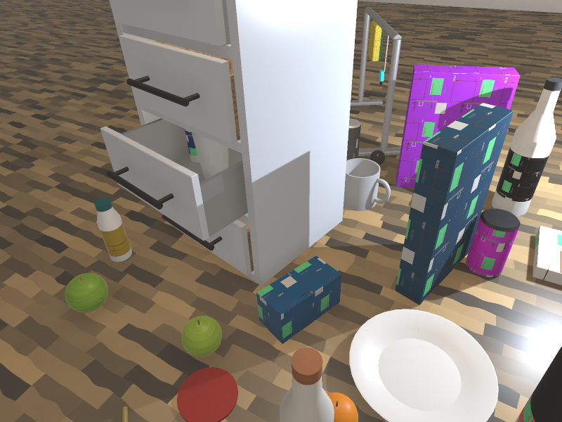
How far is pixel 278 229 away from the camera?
75.3 cm

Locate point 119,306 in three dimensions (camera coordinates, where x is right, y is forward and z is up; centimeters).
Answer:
(-30.0, 75.5, -17.7)

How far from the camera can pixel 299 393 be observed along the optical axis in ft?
1.315

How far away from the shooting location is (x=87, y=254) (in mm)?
874

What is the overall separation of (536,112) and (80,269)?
3.230ft

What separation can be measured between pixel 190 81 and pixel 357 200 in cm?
49.3

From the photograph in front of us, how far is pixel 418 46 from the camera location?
6.895 ft

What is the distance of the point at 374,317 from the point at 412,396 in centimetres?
13.4

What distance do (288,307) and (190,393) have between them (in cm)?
19.3

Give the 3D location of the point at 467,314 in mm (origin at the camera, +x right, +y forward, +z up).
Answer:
(328, 713, -181)

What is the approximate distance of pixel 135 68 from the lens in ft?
2.315

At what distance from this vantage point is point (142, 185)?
717 mm

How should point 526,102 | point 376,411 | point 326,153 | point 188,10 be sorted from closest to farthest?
1. point 188,10
2. point 376,411
3. point 326,153
4. point 526,102

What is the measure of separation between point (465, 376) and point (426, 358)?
5.9 cm

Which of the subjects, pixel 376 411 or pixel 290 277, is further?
pixel 290 277

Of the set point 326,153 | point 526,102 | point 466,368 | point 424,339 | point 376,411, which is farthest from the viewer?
point 526,102

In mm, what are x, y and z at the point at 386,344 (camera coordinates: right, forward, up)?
(172, 663, -218)

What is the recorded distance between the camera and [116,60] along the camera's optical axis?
2085mm

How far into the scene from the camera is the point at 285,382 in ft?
2.035

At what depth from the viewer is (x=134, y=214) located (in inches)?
38.96

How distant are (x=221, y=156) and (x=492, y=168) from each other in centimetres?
48.4
